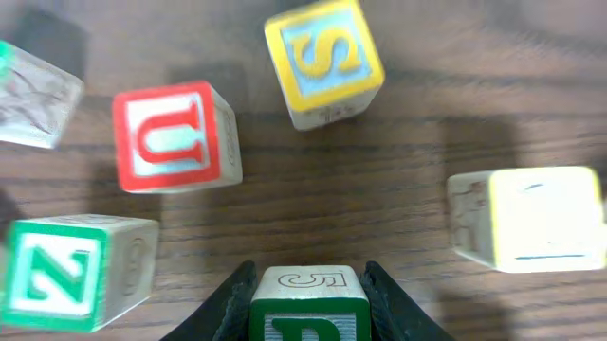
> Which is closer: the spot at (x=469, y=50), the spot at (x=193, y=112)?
the spot at (x=193, y=112)
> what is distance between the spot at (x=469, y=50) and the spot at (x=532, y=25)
2.8 cm
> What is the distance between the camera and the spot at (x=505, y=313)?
11.6 cm
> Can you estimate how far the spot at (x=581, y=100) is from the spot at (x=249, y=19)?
13.7 cm
